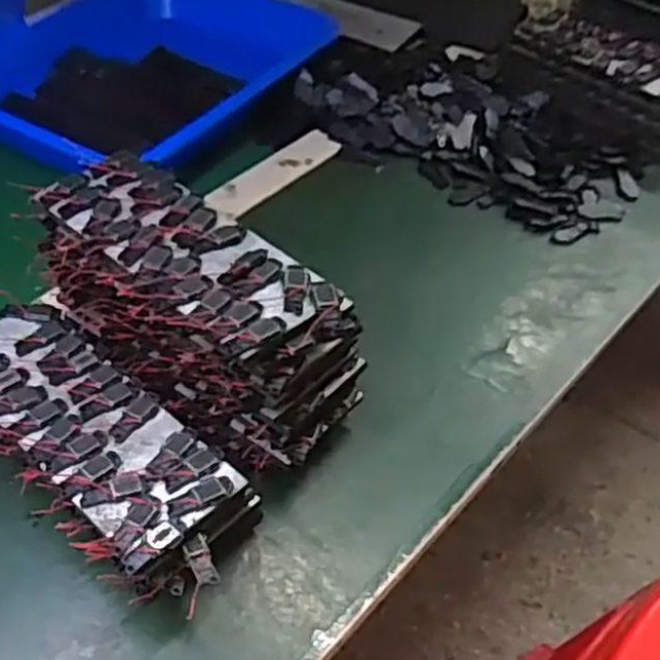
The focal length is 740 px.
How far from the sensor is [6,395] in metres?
0.42

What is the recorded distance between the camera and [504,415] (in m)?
0.54

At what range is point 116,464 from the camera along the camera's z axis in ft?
1.28

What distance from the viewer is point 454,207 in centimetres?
73.0

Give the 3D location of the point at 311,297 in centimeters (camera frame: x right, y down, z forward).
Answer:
(-1.3, -1.5, 43.7)

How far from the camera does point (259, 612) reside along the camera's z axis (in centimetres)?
39.2

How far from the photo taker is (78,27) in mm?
849

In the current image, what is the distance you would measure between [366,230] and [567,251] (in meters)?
0.16

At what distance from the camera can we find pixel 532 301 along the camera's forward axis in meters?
0.64

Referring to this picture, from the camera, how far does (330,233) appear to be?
26.86 inches

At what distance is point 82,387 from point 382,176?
0.41 meters

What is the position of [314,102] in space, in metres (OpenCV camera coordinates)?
(-0.025, -0.211, 0.800)

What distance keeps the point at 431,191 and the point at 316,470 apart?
0.35 metres

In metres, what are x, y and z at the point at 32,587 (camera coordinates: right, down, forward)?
(-0.168, 0.144, 0.380)

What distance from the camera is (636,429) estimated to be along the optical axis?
1601 millimetres
